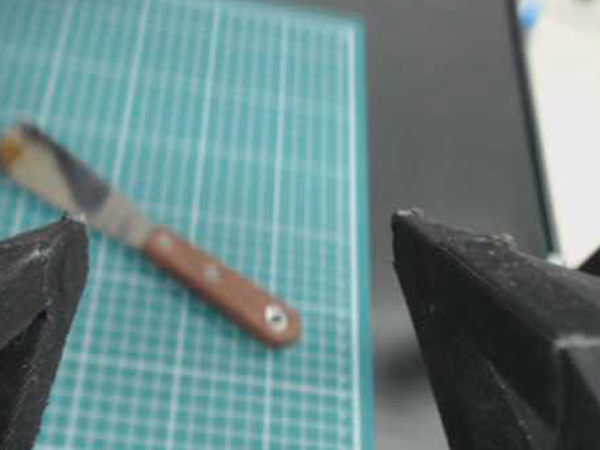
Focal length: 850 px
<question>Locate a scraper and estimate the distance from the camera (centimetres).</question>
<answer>x=152, y=241, 47.3cm</answer>
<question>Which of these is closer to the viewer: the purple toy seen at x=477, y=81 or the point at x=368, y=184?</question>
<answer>not in this picture</answer>
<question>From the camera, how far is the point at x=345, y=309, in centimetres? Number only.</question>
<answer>49.8</answer>
